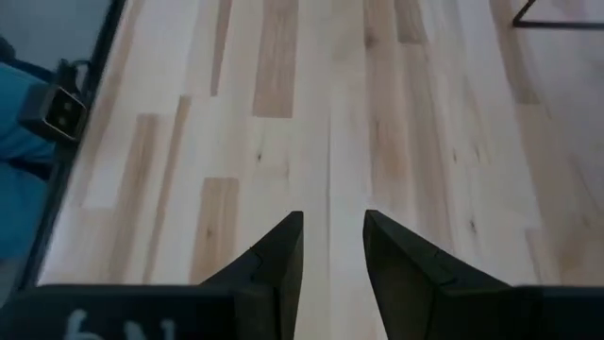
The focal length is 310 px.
The distance between the lens and pixel (97, 76) is 36.3 cm.
Pixel (445, 92) sits deeper in the scene than pixel (166, 245), by 6.8 cm.
For pixel (411, 182) versus pixel (394, 316), the deeper object is pixel (411, 182).
The camera depth at pixel (494, 54) is 38.4 cm.
The distance between the lens and pixel (132, 247) is 29.2 cm.
